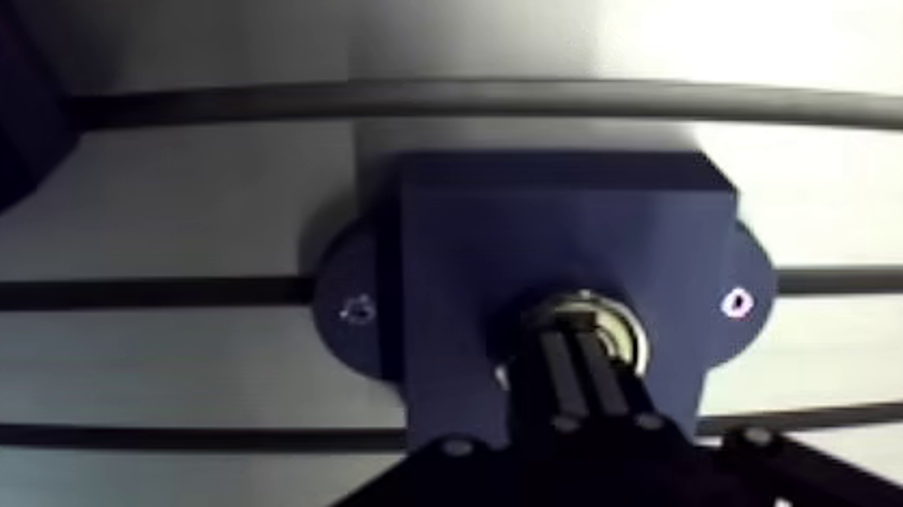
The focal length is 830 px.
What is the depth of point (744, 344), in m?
0.21
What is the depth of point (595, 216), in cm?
17.5
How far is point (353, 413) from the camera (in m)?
0.23
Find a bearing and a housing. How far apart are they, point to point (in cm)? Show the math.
Bearing: pixel (599, 324), depth ≈ 17.8 cm
Housing: pixel (472, 242), depth ≈ 17.7 cm
Offset in the image plane ≈ 3.3 cm
Depth offset = 17.8 − 17.7 = 0.1 cm
Total distance = √(offset in the image plane² + depth offset²) = √(3.3² + 0.1²) = 3.3 cm
